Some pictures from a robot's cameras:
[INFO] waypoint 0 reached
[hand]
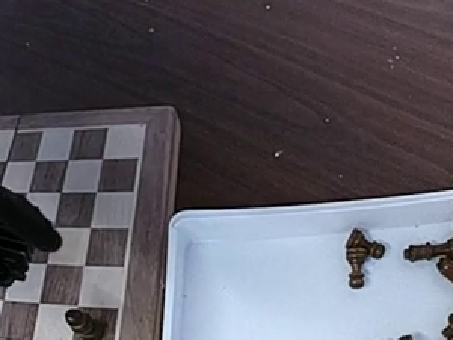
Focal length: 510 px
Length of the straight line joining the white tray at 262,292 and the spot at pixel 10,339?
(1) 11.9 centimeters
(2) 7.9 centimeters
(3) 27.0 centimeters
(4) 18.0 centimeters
(4) 18.0 centimeters
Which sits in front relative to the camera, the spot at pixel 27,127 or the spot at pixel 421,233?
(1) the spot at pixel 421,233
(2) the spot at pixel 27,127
(1) the spot at pixel 421,233
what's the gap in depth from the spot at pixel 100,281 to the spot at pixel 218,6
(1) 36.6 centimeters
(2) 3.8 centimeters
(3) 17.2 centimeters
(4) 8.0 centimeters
(3) 17.2 centimeters
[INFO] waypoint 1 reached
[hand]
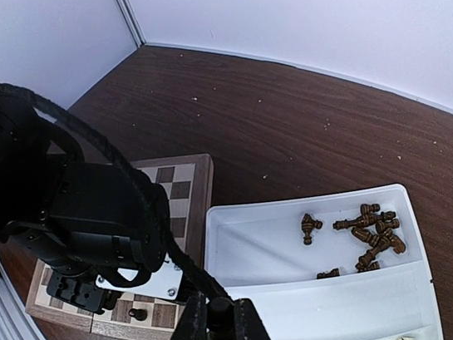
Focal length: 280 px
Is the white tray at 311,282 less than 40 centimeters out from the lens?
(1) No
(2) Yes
(2) Yes
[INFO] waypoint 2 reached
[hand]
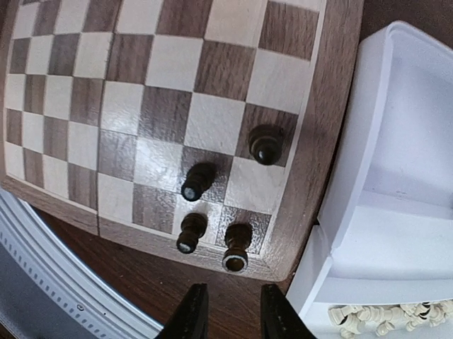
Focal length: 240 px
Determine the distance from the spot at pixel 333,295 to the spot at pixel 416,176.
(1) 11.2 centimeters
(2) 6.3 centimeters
(1) 11.2 centimeters
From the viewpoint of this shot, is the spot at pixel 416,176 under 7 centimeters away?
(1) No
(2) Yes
(1) No
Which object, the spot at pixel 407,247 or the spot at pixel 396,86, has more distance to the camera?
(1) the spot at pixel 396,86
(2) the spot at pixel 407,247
(2) the spot at pixel 407,247
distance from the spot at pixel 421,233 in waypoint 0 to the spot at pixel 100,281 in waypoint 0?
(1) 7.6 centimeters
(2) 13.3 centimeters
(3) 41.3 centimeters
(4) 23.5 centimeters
(4) 23.5 centimeters
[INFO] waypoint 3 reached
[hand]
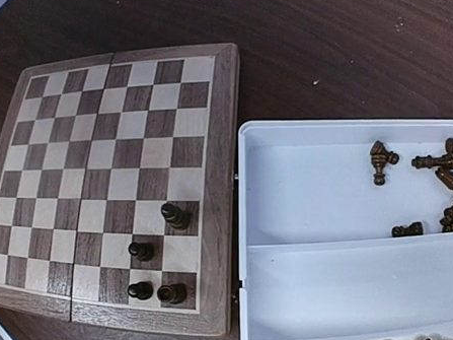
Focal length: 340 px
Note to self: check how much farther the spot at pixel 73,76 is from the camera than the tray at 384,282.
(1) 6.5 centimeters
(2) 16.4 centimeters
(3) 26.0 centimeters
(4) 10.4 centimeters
(4) 10.4 centimeters
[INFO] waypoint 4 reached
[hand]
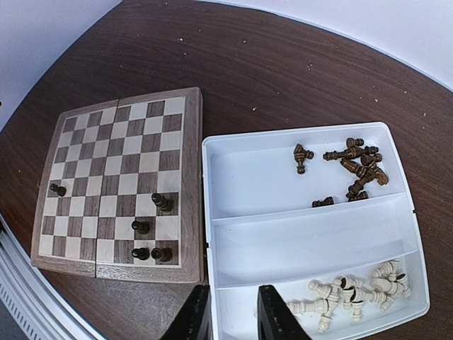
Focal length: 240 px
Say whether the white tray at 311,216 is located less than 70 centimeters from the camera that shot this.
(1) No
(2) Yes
(2) Yes
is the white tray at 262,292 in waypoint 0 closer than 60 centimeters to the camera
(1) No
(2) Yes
(2) Yes
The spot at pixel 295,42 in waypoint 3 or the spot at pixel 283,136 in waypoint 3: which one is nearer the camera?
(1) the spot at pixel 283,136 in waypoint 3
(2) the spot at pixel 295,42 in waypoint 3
(1) the spot at pixel 283,136 in waypoint 3
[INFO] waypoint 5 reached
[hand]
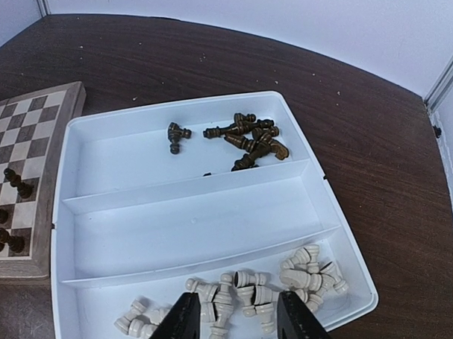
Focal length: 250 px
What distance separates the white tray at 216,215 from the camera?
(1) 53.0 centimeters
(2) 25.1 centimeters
(2) 25.1 centimeters
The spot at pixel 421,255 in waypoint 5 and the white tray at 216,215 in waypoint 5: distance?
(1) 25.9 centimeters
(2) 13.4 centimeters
(1) 25.9 centimeters
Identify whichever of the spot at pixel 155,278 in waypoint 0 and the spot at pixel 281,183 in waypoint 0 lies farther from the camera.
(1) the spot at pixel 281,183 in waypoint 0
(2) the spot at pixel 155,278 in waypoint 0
(1) the spot at pixel 281,183 in waypoint 0
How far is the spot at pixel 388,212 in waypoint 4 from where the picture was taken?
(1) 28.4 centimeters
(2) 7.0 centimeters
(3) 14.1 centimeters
(1) 28.4 centimeters
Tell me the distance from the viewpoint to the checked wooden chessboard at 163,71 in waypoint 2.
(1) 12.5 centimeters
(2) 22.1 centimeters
(1) 12.5 centimeters
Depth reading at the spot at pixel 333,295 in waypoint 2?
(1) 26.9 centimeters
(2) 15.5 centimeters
(2) 15.5 centimeters
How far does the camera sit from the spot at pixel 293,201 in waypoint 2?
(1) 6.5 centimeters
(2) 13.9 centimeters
(2) 13.9 centimeters
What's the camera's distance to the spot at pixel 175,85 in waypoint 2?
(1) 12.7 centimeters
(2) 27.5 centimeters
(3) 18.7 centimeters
(1) 12.7 centimeters
